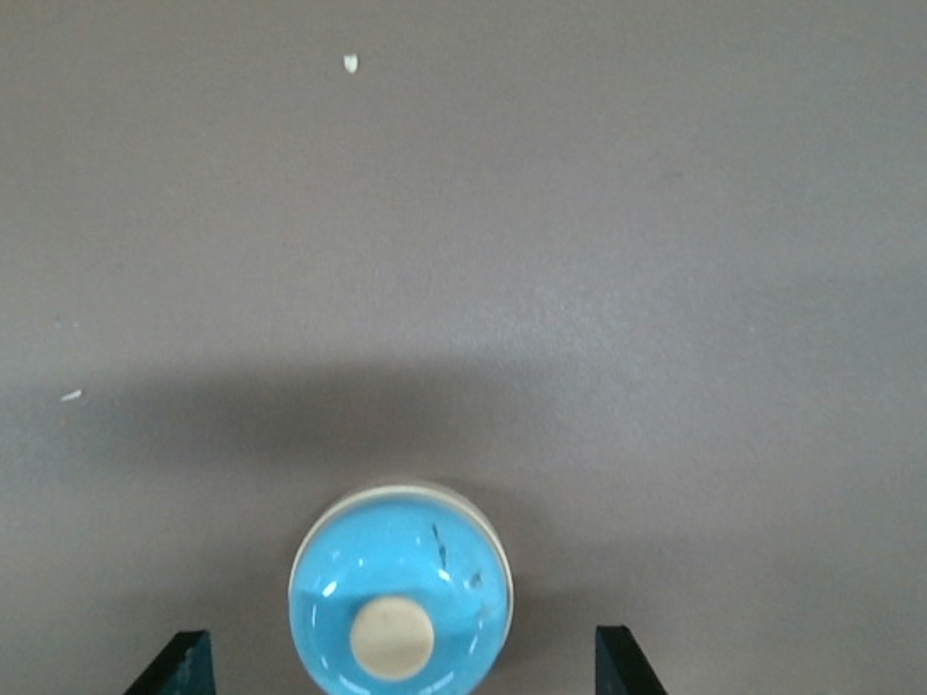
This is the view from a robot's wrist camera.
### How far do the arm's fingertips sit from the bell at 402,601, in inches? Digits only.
0.5

